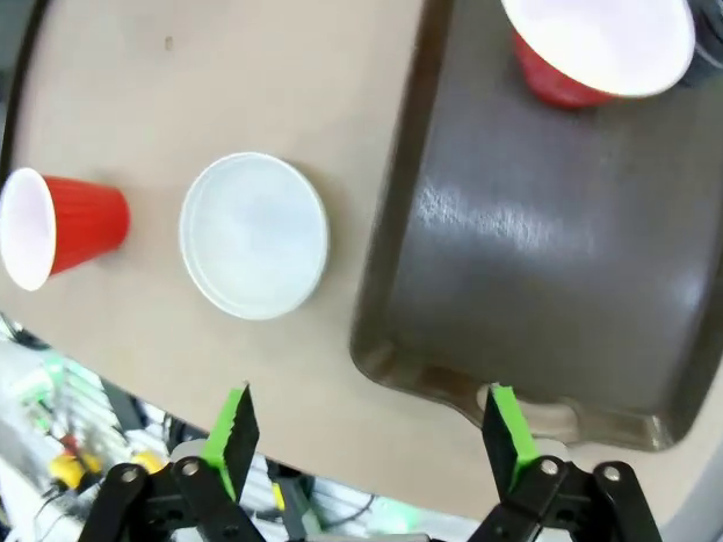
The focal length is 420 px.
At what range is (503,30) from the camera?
0.843 ft

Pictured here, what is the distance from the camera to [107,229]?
326 mm

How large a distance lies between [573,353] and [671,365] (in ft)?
0.30

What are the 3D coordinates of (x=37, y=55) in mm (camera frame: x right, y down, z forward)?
(-408, -277, 367)

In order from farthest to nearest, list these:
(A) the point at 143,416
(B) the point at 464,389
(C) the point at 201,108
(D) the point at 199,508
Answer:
(A) the point at 143,416
(C) the point at 201,108
(B) the point at 464,389
(D) the point at 199,508

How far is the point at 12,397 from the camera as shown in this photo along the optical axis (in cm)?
53.4

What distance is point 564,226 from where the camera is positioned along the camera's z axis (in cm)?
27.0

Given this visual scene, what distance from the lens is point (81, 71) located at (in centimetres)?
35.1

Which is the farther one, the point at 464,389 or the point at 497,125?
the point at 464,389

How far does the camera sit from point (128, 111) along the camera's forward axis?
342mm

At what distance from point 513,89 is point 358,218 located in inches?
5.77

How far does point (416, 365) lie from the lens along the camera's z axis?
308 mm

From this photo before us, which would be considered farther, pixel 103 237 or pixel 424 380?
pixel 103 237

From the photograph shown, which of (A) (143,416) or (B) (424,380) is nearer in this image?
(B) (424,380)

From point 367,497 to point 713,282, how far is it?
18.77 inches

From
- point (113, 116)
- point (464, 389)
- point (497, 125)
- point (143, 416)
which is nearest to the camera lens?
point (497, 125)

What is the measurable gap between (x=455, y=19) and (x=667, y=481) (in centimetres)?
43.2

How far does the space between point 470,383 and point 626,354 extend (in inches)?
4.93

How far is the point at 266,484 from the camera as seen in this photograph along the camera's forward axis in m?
0.54

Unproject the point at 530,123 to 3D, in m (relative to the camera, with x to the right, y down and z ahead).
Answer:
(0.117, -0.103, 0.264)

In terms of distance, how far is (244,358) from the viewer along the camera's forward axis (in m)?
0.35

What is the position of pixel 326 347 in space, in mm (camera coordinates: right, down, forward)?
(-28, 60, 329)

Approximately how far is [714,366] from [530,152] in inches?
8.67
